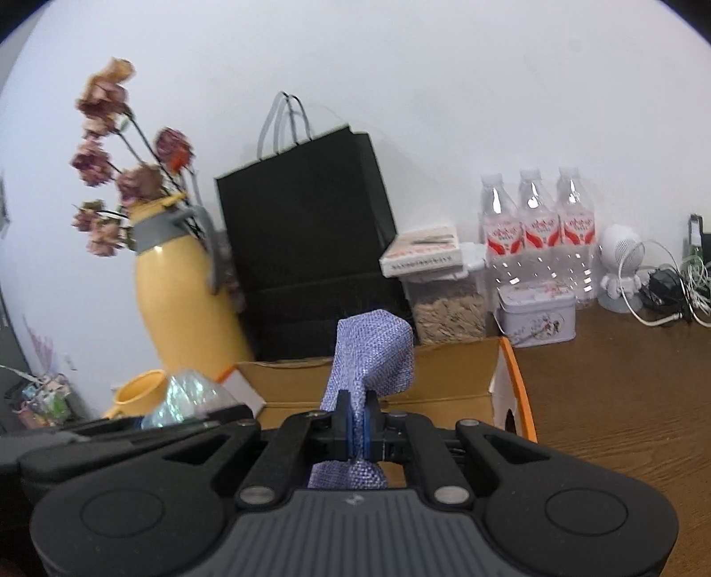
Q: What distance is pixel (423,146) from the camera at in inches? Number only.
A: 18.0
Q: Please verify whether the lens is less than 23 in from pixel (89,408).
A: no
Q: Tell me the distance from the camera to pixel (454,401). Use inches. Number only.
A: 13.4
Q: please estimate depth for pixel (563,84)
Use inches. Number only.
A: 13.4
Q: Distance from camera: which is greater, pixel (625,393) or pixel (367,236)?
A: pixel (367,236)
Q: What's the distance from my viewpoint to pixel (272,216) in inches? Number only.
A: 18.4
Q: How much is the distance from pixel (454,401) to pixel (272,216) in inches? Number only.
A: 14.1
